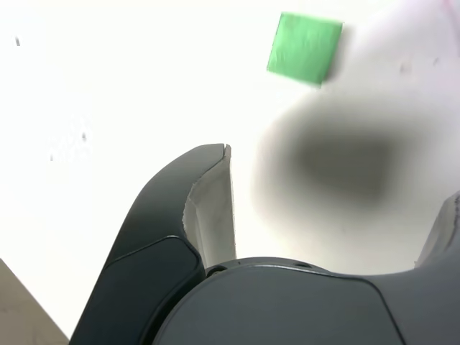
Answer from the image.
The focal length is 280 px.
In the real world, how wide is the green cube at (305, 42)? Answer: approximately 4.0cm
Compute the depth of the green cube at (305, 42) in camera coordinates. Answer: approximately 18.2cm
